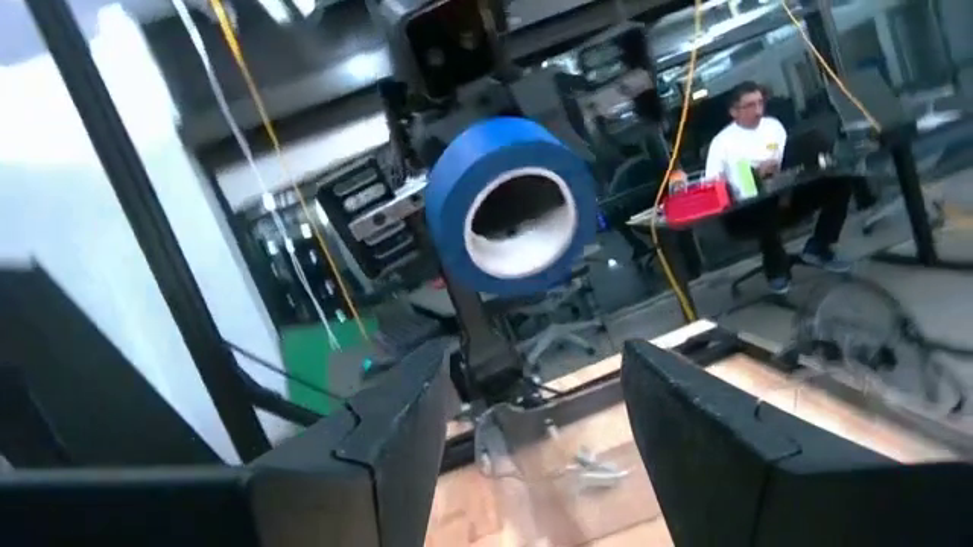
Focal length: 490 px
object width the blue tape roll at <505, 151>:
6.4 cm.
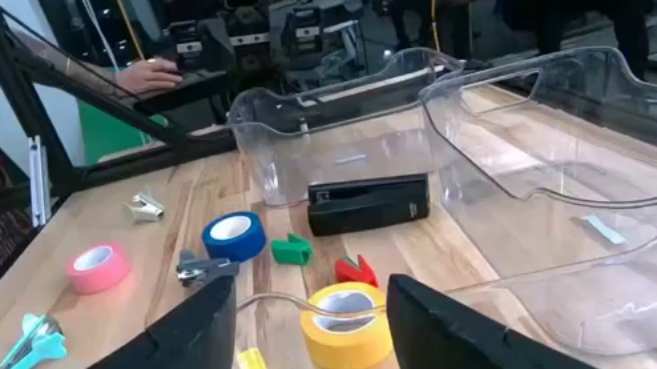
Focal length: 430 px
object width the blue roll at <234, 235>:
5.9 cm.
